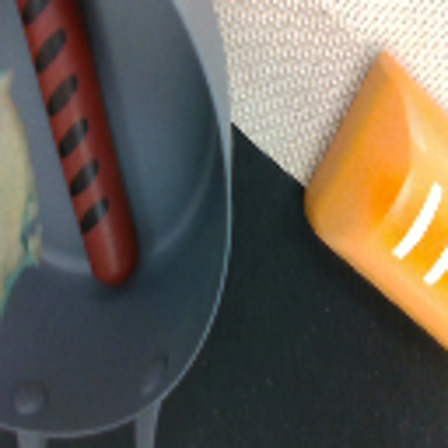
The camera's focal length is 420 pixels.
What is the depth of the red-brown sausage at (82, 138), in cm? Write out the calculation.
Real size: about 1.8 cm
Edges: (59, 145), (106, 132)
Apparent size = sqrt((106 - 59)^2 + (145 - 132)^2) = 49 px
Depth = focal length * real size / apparent size = 420 * 1.8 / 49 = 15.4 cm
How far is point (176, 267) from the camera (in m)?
0.176
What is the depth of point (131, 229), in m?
0.184
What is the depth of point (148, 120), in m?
0.170
